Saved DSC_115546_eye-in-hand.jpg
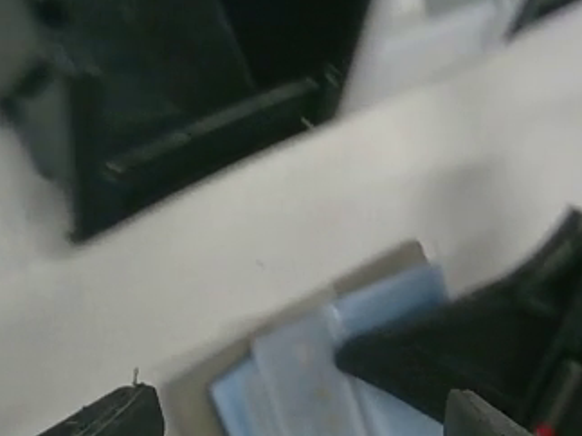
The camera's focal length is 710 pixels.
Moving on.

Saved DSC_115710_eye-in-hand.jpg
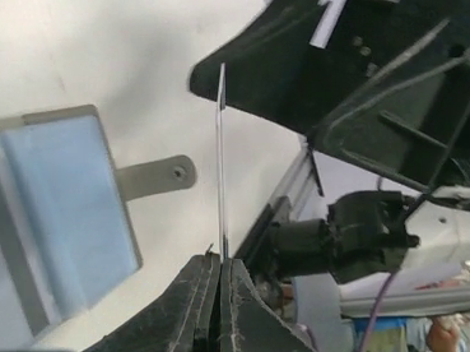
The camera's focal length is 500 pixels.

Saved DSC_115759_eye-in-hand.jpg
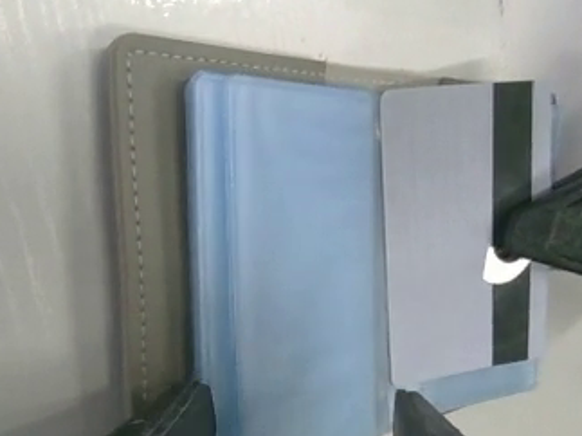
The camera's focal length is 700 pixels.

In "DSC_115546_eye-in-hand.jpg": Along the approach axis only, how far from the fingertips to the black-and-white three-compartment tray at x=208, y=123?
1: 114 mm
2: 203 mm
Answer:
1
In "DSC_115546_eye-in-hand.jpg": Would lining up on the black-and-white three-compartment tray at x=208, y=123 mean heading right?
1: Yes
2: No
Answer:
2
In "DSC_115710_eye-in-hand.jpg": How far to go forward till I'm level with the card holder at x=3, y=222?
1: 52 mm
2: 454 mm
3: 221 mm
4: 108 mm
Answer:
1
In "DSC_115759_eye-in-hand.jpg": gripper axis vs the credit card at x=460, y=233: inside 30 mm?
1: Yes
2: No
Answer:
2
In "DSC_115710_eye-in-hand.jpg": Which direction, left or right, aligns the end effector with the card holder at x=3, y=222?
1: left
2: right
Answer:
1
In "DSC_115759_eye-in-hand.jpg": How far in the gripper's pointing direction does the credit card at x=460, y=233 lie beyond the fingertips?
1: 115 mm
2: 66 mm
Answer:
2
